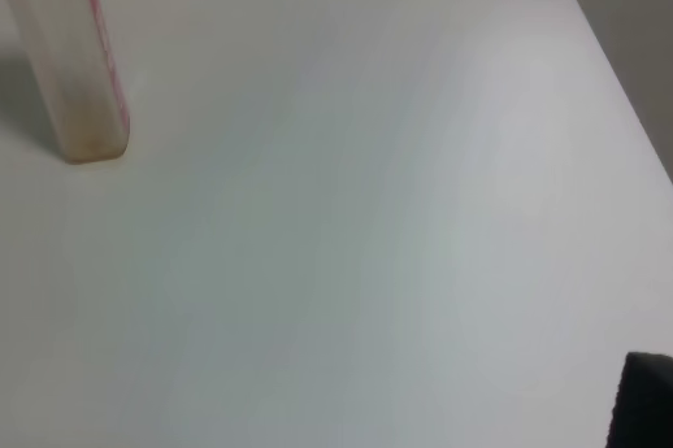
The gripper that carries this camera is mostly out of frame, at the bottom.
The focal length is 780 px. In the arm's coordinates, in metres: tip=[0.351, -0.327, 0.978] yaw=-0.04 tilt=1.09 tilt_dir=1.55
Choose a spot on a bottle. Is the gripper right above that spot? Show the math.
Bottle: pixel (66, 46)
Spot straight below the gripper: below the image
Offset right in the image ≈ -0.109 m
Offset up in the image ≈ 0.275 m
Image right, in the arm's axes = (cos(yaw), sin(yaw)) = (cos(-0.04), sin(-0.04)) = (0.999, -0.040)
Image up, in the arm's axes = (-sin(yaw), cos(yaw)) = (0.040, 0.999)
Move = offset right × image right + offset up × image up = -0.109 × (0.999, -0.040) + 0.275 × (0.040, 0.999) = (-0.098, 0.279) m
Goal = tip + move = (0.351, -0.327) + (-0.098, 0.279) = (0.253, -0.048) m
Length of the move = √((-0.098)² + 0.279²) = 0.296 m
Lined up (within 0.02 m)? 0.296 ≥ 0.02, so no
